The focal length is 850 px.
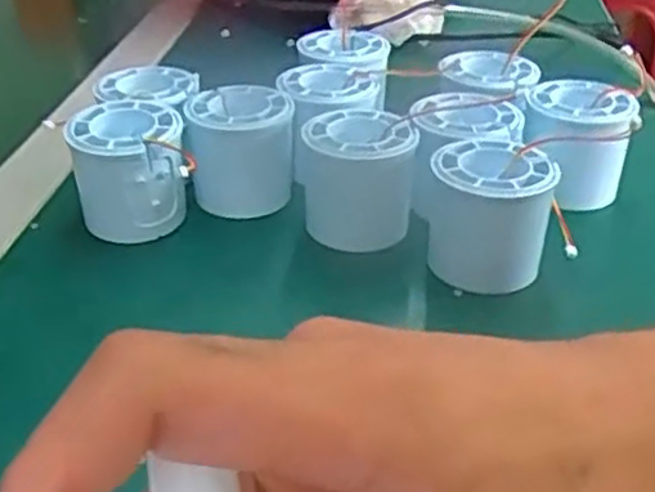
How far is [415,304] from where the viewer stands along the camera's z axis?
380 millimetres

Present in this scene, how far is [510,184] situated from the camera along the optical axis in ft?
1.183

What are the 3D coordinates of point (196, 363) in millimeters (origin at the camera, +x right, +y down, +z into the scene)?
(-22, 19, 140)

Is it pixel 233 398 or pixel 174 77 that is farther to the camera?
pixel 174 77

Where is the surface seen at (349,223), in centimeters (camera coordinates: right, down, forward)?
(1.0, -1.1, 40.0)

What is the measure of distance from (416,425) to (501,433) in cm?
1.6

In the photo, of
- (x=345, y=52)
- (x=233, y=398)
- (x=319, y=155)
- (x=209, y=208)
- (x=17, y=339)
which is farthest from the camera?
(x=345, y=52)

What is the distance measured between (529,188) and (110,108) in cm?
20.7

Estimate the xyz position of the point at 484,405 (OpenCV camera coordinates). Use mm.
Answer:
(28, 29, 153)

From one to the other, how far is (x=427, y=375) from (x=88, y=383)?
0.194 feet

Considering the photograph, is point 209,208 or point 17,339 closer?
point 17,339

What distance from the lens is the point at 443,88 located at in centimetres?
44.6

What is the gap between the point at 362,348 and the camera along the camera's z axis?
0.154 metres

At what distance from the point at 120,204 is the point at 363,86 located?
0.142 metres

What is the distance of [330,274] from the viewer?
402 mm

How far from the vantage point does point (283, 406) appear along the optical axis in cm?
14.2

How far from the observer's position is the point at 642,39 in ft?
6.060

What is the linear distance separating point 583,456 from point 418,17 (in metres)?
0.509

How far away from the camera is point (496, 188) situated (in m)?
0.359

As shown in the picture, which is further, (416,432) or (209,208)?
(209,208)

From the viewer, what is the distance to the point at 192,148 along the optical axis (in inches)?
16.53

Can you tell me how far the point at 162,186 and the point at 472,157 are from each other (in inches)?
5.74

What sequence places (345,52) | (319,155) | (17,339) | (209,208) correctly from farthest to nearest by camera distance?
1. (345,52)
2. (209,208)
3. (319,155)
4. (17,339)
